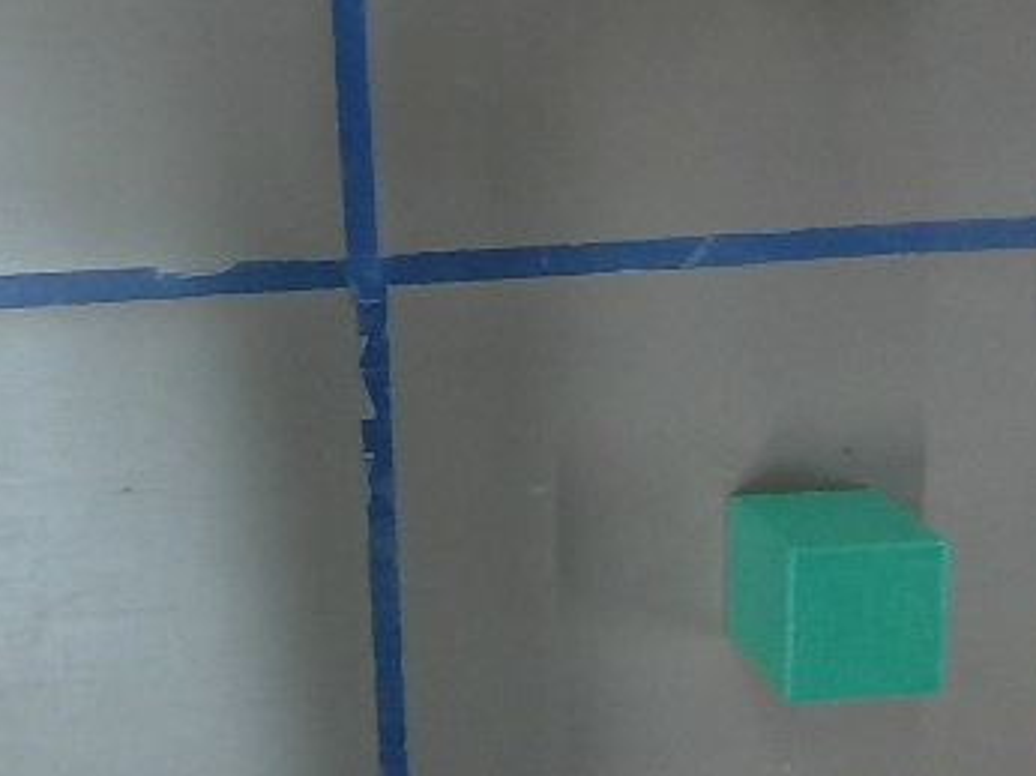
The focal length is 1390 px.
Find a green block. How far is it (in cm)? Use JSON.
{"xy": [833, 576], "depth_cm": 43.9}
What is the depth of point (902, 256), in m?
0.47
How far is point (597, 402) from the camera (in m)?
0.47
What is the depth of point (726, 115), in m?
0.46
